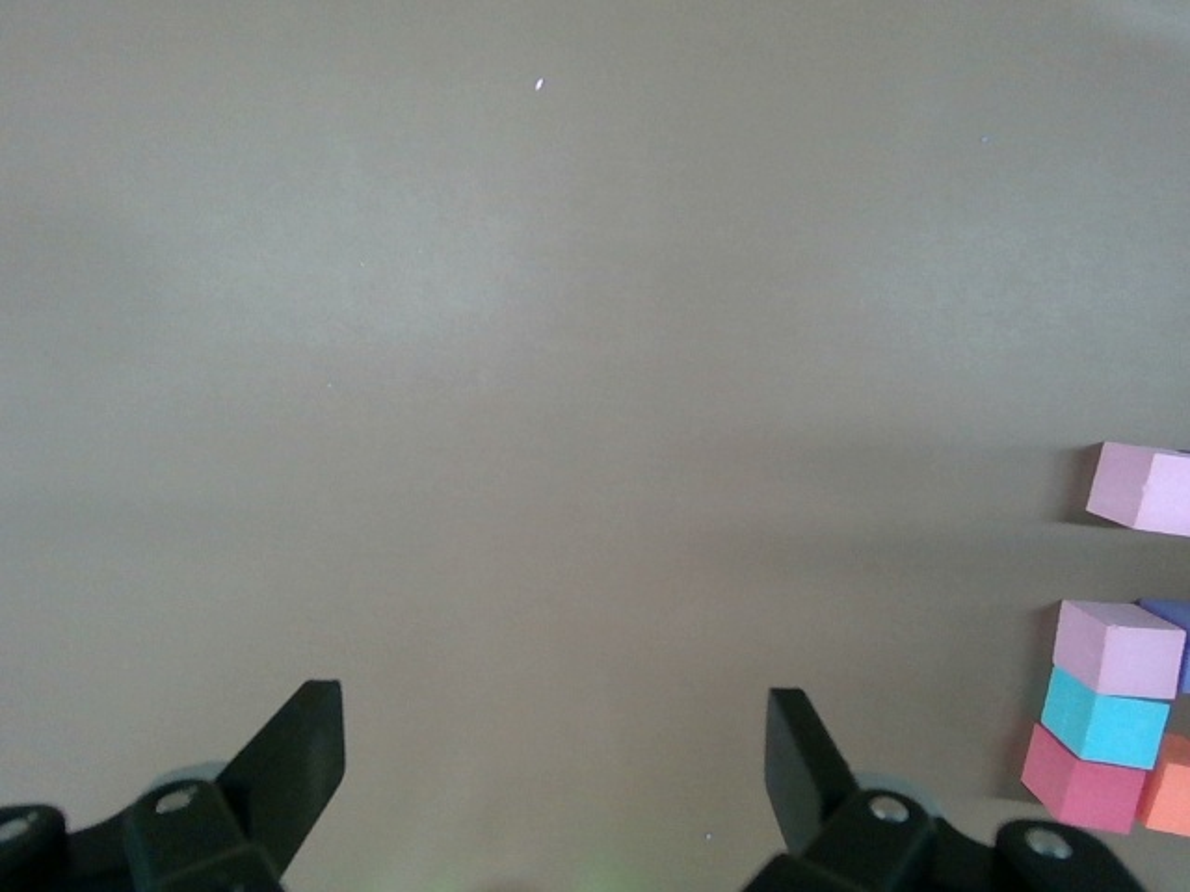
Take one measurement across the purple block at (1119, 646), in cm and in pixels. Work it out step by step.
Physical span ≈ 7.9 cm
Endpoints: (1115, 693), (1124, 604)
Span in pixels = √((1124 - 1115)² + (693 - 604)²) = 89 px
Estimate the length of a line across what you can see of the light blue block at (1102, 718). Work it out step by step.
Physical span ≈ 5.8 cm
Endpoints: (1090, 759), (1110, 695)
Span in pixels = √((1110 - 1090)² + (759 - 695)²) = 67 px
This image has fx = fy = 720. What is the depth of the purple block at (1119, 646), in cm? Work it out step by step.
Depth = focal length × physical span / span in pixels = 720 × 7.9 / 89 = 63.9 cm
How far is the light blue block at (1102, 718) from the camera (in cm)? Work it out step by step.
Depth = focal length × physical span / span in pixels = 720 × 5.8 / 67 = 62.3 cm
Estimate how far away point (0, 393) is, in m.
0.634
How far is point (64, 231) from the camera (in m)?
0.610
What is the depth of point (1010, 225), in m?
0.588
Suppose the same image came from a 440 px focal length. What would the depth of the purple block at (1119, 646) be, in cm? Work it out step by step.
Depth = focal length × physical span / span in pixels = 440 × 7.9 / 89 = 39.1 cm
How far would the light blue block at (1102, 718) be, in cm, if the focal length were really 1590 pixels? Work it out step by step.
Depth = focal length × physical span / span in pixels = 1590 × 5.8 / 67 = 137.6 cm
